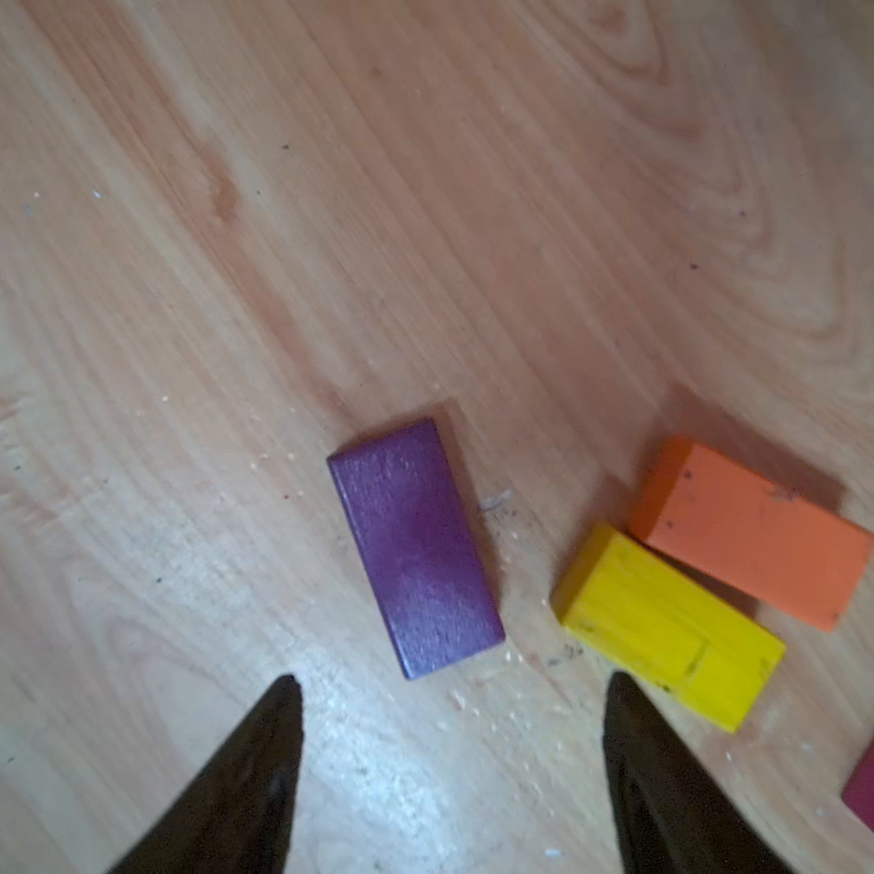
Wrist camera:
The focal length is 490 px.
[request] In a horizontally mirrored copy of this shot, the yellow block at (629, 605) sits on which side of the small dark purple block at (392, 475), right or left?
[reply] Left
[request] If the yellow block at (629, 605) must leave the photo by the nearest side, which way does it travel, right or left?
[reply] Right
